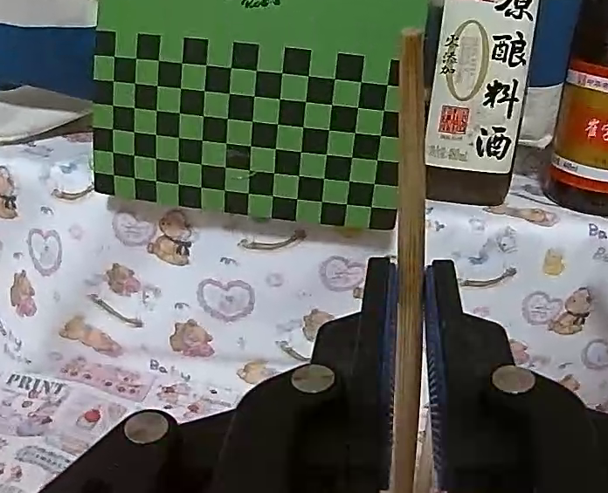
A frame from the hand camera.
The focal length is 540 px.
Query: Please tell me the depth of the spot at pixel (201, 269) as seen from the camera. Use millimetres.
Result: I'd estimate 330 mm.
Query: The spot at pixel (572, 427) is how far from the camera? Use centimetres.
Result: I'd estimate 6.4 cm.
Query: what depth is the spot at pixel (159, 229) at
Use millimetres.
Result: Estimated at 323 mm.
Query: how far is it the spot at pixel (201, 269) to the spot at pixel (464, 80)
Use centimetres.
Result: ~19.8 cm
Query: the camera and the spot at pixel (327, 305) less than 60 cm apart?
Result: Yep.
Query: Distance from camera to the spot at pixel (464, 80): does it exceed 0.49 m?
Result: Nope.
